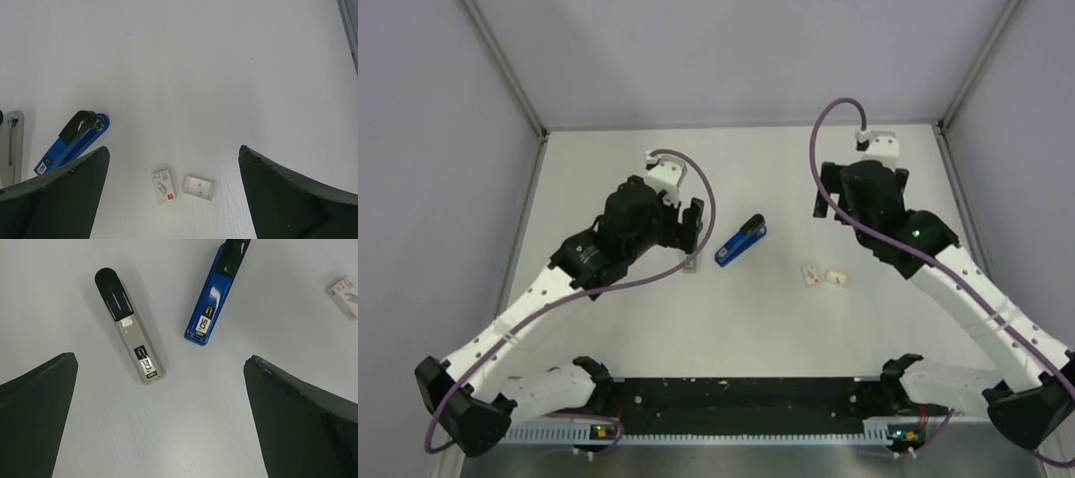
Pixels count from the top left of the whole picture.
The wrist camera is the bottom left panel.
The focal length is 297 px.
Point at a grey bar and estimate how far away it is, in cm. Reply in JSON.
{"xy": [129, 329], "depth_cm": 34.7}
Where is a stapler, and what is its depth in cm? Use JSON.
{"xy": [217, 299], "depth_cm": 35.7}
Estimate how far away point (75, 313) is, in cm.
40.2
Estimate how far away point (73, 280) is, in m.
0.411
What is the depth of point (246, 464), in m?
0.362
